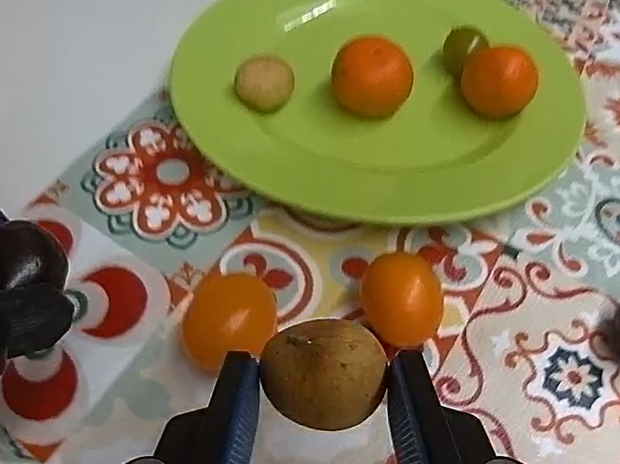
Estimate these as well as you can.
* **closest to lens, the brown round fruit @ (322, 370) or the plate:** The brown round fruit
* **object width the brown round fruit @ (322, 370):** 0.026 meters
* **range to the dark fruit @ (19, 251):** 0.128 meters
